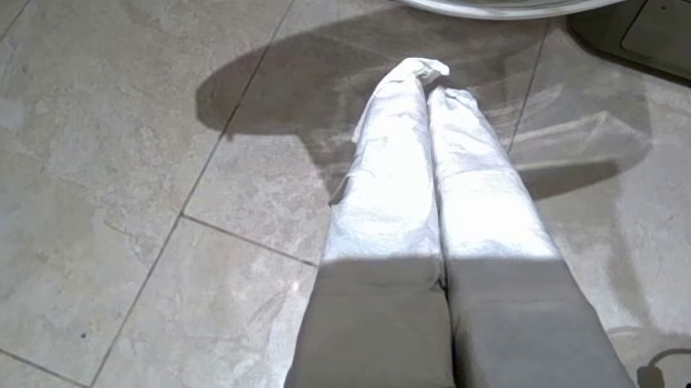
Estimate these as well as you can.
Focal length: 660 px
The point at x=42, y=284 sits 759 mm from the camera.
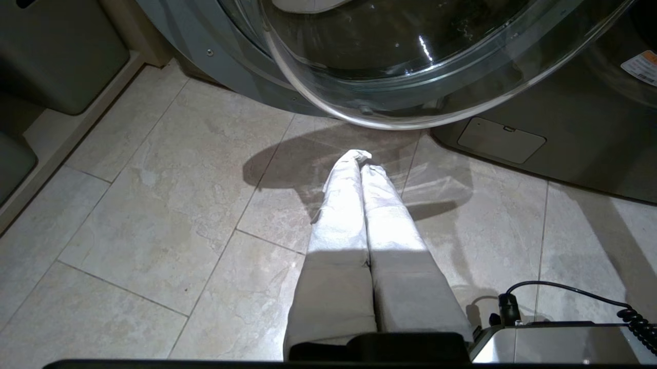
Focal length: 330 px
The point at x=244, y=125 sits 903 mm from the camera.
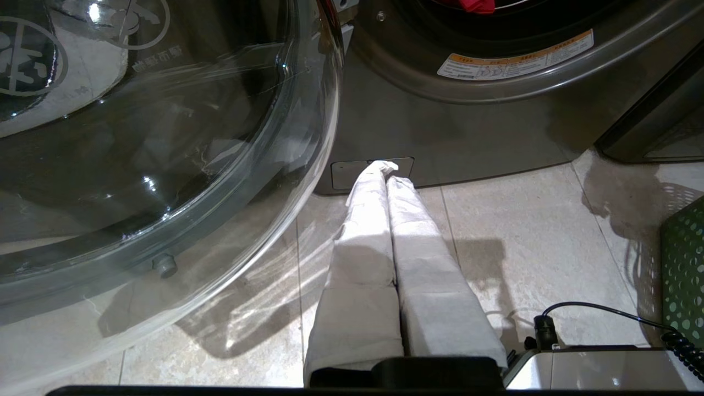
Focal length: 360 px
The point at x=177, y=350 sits 682 mm from the camera.
